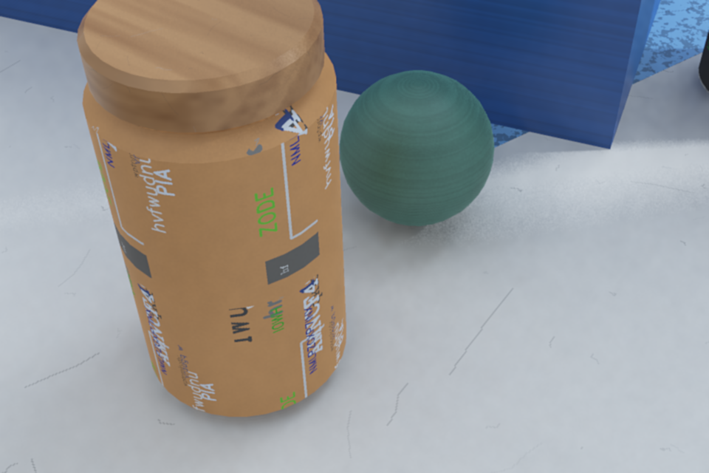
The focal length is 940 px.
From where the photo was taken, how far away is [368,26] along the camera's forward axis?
39.6 centimetres

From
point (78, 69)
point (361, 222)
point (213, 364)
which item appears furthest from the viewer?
point (78, 69)

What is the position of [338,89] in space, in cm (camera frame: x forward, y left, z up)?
(42.4, 0.7, 6.6)

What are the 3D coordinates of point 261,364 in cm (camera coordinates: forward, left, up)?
(27.4, 2.7, -3.7)

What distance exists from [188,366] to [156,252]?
0.151ft

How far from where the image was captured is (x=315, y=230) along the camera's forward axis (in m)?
0.253

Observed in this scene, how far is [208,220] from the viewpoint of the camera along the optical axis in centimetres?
23.3

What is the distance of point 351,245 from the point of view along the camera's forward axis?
35.2 centimetres

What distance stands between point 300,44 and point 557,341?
148 mm

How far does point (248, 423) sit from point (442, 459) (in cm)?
6.1

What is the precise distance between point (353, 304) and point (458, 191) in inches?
2.13

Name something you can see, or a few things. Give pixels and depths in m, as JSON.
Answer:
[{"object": "ball", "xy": [416, 148], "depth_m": 0.319}]

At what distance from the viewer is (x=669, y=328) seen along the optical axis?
319 millimetres

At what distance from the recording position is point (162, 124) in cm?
21.7

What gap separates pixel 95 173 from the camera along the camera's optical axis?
386 millimetres

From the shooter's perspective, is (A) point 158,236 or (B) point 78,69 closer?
(A) point 158,236

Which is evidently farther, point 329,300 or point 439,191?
point 439,191

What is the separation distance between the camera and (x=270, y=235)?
24.2 centimetres
